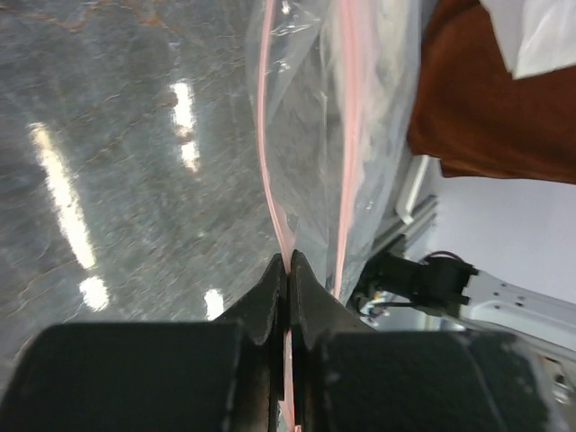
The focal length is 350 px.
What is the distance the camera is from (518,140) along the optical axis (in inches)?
20.24

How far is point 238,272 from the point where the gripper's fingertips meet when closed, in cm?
19.8

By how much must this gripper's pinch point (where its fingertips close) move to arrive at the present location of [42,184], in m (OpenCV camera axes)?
(-0.139, -0.037, 0.046)

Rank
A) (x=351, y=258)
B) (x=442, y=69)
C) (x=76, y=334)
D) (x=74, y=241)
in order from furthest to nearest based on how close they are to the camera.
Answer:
(x=442, y=69) > (x=351, y=258) > (x=74, y=241) > (x=76, y=334)

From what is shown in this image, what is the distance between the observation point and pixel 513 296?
18.60 inches

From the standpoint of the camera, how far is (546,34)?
0.690 feet

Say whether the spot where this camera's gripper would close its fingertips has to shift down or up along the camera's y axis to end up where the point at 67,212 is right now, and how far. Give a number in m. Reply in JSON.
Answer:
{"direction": "up", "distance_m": 0.021}

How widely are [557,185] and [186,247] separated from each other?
0.721 meters

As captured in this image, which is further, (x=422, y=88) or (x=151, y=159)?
(x=422, y=88)

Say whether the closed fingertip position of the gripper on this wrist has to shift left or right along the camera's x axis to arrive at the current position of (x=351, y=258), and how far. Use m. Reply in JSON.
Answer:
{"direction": "right", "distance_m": 0.089}

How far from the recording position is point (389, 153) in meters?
0.554

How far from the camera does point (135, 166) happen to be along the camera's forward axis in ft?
0.774

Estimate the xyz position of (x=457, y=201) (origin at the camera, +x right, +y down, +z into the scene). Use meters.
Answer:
(0.376, -0.037, 0.802)

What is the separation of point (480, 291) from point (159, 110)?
1.537 ft

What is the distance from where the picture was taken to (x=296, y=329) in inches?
2.92

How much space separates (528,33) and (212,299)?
11.99 inches

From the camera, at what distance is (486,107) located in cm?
53.4

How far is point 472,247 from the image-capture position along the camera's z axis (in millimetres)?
814

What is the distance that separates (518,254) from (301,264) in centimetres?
80.0

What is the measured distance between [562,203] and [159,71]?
76.6 cm

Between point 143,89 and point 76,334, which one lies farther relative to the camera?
point 143,89

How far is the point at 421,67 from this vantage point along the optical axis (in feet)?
1.871

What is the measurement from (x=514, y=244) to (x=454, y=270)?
1.112 feet

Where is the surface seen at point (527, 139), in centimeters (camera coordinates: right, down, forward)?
(34.1, -11.4, 50.7)

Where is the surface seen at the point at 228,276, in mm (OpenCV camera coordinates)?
(-60, 55, 328)

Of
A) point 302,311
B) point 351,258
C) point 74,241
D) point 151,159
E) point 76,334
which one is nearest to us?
point 76,334

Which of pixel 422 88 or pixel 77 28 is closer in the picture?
pixel 77 28
